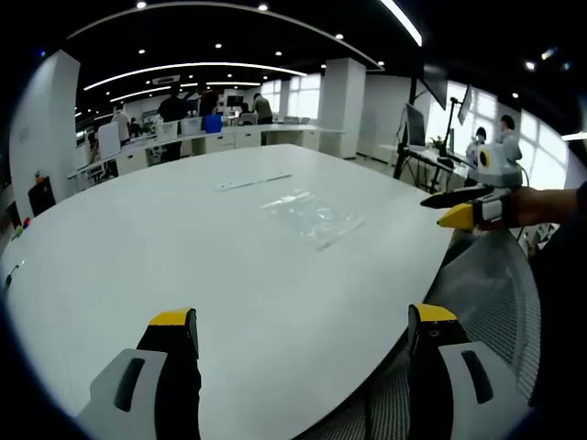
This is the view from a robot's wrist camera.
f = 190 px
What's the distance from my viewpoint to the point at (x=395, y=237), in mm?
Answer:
about 418mm
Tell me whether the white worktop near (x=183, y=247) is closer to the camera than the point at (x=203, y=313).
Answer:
no
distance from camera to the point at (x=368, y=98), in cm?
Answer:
about 422.3cm
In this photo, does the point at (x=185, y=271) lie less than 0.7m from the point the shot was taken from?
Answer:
yes
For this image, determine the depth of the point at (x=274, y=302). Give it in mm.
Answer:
about 254mm
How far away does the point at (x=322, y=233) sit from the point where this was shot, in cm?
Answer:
about 41.3cm
